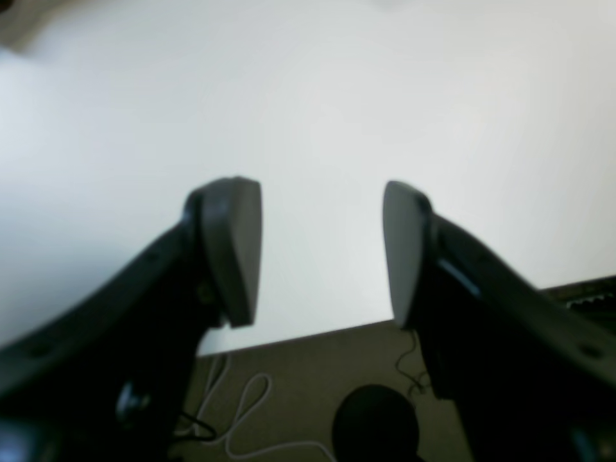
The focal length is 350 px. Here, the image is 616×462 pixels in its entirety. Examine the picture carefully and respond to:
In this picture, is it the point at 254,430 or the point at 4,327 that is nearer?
the point at 4,327

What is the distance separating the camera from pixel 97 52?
0.648 feet

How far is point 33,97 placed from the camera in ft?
0.605

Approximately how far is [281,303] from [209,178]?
0.079 meters

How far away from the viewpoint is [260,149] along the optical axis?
0.204 m

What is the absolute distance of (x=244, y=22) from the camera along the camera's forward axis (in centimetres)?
22.2

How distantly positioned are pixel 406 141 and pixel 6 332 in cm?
23.3

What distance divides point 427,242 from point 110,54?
20.7 cm

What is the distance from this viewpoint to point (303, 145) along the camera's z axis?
0.210m

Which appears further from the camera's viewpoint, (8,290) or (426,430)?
(426,430)

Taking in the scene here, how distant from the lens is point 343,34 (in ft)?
0.778

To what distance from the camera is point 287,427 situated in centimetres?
81.2

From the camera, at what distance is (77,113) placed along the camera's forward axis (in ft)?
0.615

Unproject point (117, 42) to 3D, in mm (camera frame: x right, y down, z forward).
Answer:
(-107, -106, 201)

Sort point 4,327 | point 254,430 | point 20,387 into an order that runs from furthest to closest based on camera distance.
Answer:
point 254,430
point 4,327
point 20,387

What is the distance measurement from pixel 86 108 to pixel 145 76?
1.39 inches

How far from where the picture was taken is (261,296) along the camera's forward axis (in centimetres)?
18.6

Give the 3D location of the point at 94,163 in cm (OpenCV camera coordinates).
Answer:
(-10.9, -3.5, 18.3)

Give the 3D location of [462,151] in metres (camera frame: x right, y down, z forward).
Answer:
(0.106, -0.054, 0.236)

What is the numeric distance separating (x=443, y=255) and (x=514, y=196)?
19.7 centimetres

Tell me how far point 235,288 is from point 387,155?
0.163 meters

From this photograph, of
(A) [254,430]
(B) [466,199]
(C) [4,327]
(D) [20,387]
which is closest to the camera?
(D) [20,387]

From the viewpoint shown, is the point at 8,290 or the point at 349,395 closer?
the point at 8,290
